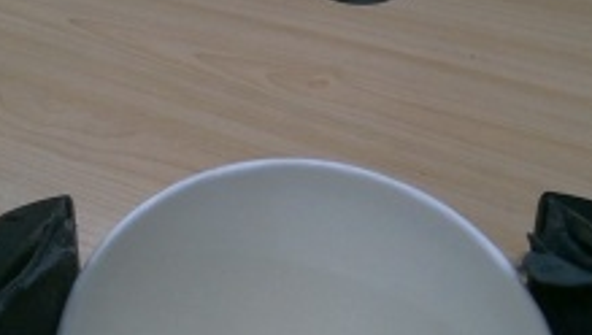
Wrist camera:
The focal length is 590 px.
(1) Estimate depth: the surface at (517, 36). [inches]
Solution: 11.7 in.
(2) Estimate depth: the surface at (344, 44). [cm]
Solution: 28.8 cm.
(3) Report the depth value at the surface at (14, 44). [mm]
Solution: 282 mm.
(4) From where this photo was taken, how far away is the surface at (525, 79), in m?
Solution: 0.272 m.
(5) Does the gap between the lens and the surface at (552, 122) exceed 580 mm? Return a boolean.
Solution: False
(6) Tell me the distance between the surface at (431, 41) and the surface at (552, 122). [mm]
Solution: 71 mm.
